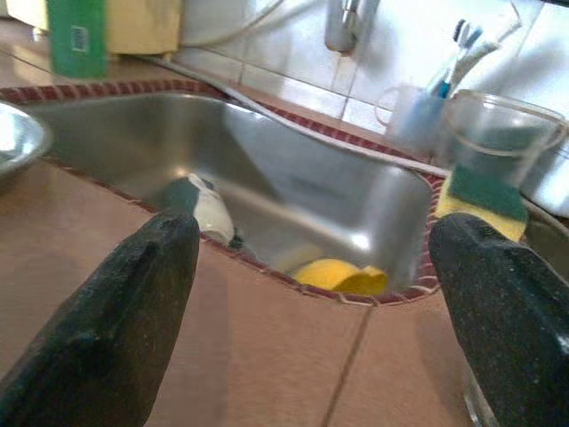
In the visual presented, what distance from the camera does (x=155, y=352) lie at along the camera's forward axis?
2.79 inches

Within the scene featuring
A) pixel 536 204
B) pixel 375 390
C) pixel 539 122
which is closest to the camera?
pixel 375 390

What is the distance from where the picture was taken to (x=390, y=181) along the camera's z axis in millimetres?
455

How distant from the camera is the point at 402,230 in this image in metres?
0.43

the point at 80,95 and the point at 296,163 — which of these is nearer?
the point at 80,95

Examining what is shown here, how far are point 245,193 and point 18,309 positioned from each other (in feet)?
1.40

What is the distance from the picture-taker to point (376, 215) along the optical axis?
0.48m

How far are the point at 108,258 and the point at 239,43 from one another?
23.02 inches

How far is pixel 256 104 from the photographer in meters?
0.51

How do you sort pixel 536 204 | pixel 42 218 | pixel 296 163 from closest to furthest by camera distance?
pixel 42 218 < pixel 536 204 < pixel 296 163

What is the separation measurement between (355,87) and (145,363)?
20.73 inches

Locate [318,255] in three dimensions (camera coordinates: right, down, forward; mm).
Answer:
(46, 64, 487)

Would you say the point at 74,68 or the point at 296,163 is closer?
the point at 74,68

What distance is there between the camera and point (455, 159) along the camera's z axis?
402mm

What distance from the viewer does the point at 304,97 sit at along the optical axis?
570mm

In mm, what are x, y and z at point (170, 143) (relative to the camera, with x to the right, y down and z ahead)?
(-172, -97, 537)

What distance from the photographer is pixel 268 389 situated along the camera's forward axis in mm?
134

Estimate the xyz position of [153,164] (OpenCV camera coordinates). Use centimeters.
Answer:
(-19.3, -6.5, 52.8)

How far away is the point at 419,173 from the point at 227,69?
0.37m

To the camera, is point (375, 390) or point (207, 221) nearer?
point (375, 390)

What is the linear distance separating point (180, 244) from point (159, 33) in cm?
56.6

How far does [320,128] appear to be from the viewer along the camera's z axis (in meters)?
0.50
